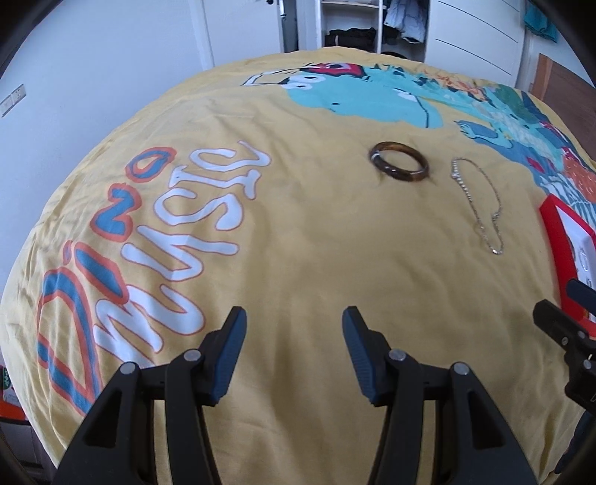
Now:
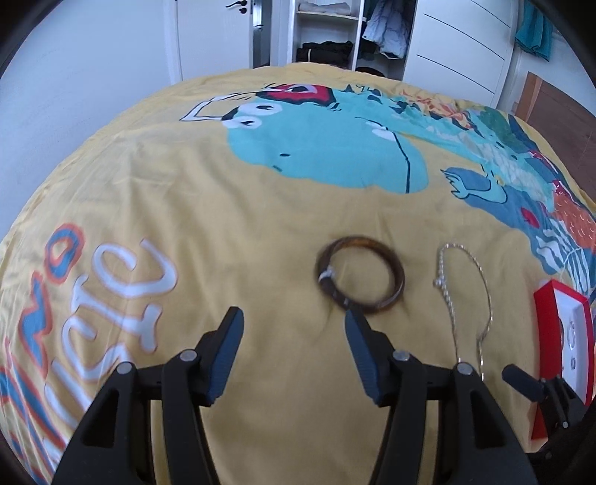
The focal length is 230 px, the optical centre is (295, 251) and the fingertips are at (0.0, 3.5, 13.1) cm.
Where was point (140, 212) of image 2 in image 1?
[231, 129]
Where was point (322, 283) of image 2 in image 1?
[374, 160]
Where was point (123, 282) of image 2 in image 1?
[223, 165]
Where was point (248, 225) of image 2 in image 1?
[318, 134]
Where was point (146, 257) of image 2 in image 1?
[244, 149]
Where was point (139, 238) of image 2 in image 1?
[236, 140]
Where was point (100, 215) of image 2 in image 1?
[188, 137]
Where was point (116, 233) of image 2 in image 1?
[209, 143]
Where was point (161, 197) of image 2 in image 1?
[247, 122]
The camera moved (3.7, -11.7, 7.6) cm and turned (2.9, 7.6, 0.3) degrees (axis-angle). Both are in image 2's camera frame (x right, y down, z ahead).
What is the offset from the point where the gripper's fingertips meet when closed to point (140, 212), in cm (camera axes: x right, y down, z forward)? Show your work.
In image 1: (231, 129)
Lens distortion: too large to triangulate
Depth by eye ≈ 20.7 cm
Right of the camera ≈ -16.9 cm
Down from the camera ≈ -4.3 cm
From the fingertips = (right, down, depth) − fingertips = (-16.9, -4.3, 20.7) − (0.0, 3.5, 13.1) = (-16.9, -7.8, 7.6) cm
Between the fingers? no
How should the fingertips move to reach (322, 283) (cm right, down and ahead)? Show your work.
In image 1: (374, 160)
Lens distortion: too large to triangulate
Depth by eye ≈ 17.8 cm
Right of the camera = (x − centre x) × depth / focal length = (322 − 295) × 17.8 / 230 = 2.1 cm
Down from the camera = (y − centre y) × depth / focal length = (283 − 251) × 17.8 / 230 = 2.5 cm
From the fingertips = (right, down, depth) − fingertips = (2.1, 2.5, 17.8) − (0.0, 3.5, 13.1) = (2.1, -1.0, 4.7) cm
Between the fingers? no
